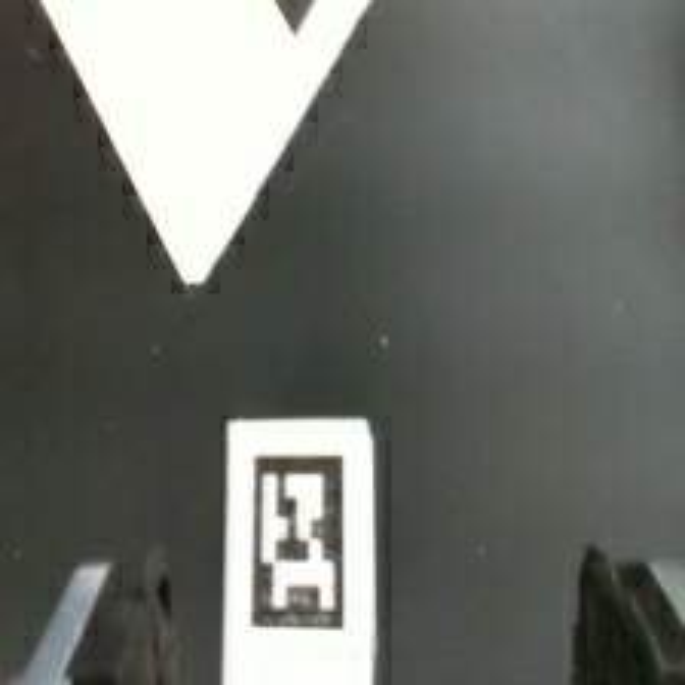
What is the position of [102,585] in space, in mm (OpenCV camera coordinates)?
(-38, 22, 75)

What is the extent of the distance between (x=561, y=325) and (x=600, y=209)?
0.069 feet

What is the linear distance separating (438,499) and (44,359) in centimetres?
11.6

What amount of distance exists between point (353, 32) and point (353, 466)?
78 millimetres

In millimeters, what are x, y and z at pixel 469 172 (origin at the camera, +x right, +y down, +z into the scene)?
(34, -26, 135)

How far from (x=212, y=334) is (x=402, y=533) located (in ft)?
0.20

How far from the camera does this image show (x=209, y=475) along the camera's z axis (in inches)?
5.28

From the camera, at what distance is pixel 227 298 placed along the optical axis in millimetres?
139

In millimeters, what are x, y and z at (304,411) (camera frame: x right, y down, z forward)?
(-12, 12, 133)

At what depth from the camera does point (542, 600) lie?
0.12 metres

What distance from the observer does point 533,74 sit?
13.6 centimetres

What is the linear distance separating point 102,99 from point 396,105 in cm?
9.0

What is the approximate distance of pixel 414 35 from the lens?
0.463ft

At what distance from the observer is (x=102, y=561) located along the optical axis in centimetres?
13.4

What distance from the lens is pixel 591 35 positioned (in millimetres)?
136

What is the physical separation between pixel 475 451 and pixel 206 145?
92 mm

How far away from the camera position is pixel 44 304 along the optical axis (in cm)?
14.4

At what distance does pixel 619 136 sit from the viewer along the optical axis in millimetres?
132
